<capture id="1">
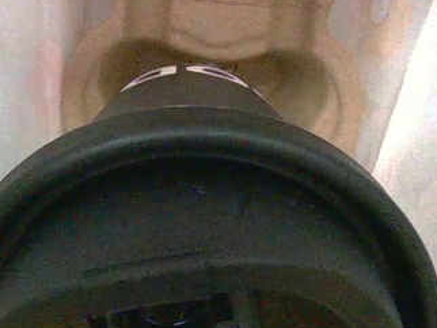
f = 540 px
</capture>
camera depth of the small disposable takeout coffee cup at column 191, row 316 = 7.7 cm
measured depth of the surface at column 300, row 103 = 19.3 cm
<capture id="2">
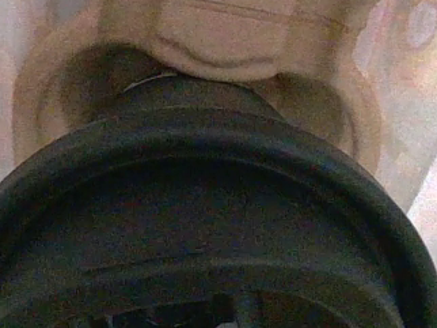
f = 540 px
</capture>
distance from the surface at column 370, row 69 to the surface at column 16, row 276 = 14.9 cm
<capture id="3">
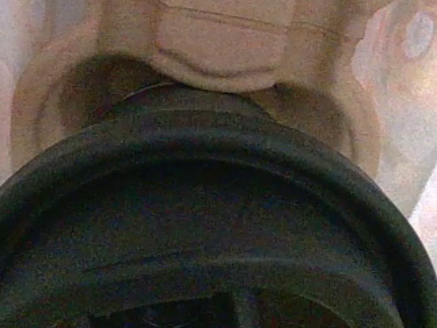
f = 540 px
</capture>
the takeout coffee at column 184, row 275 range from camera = 6.8 cm
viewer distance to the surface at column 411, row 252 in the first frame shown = 8.6 cm
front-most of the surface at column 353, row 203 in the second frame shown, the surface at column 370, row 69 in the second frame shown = the surface at column 353, row 203 in the second frame shown
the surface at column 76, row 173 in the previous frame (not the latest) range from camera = 8.1 cm
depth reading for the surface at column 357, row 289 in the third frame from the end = 7.0 cm
